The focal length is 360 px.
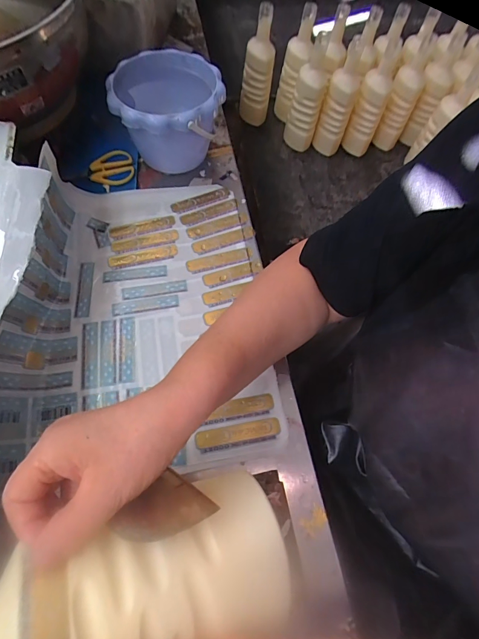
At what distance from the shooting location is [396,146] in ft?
3.225

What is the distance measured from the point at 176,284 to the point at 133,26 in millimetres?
431

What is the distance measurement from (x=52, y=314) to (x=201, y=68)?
15.23 inches

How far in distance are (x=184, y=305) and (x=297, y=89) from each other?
74.8cm

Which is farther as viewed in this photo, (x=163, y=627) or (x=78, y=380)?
(x=78, y=380)

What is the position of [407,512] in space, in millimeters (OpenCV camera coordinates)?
(133, 153, 281)

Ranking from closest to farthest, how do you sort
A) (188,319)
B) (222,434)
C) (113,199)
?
(222,434) < (188,319) < (113,199)

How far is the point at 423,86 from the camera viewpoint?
88.1 cm

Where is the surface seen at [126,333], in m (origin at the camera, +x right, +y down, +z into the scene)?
(-0.139, 0.017, 0.437)

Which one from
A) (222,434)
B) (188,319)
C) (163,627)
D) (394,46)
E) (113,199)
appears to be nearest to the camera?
(163,627)

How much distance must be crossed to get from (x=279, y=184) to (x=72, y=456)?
80.8 cm

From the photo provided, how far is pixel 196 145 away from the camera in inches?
19.89

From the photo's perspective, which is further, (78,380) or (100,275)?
(100,275)

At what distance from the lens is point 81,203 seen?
19.89 inches

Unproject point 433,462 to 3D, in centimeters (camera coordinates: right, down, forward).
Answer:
(13.6, 10.0, 25.0)

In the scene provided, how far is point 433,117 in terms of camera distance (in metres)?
0.862

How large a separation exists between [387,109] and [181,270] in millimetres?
772

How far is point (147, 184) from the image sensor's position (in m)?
0.539

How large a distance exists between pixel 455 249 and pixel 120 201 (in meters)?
0.452

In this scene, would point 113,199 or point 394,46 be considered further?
point 394,46

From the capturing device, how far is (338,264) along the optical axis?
34.0 centimetres

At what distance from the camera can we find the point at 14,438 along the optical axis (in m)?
0.370

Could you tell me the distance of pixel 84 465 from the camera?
0.701 feet
